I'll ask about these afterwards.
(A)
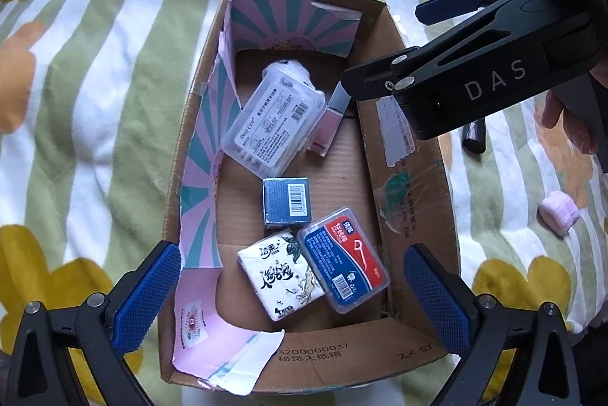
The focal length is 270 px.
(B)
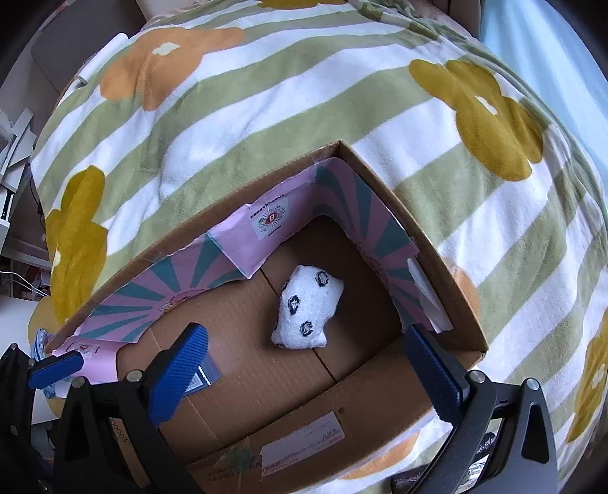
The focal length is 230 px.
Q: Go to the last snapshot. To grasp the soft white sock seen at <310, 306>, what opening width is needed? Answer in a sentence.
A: Side to side, the width of the soft white sock seen at <310, 306> is about 43 mm.
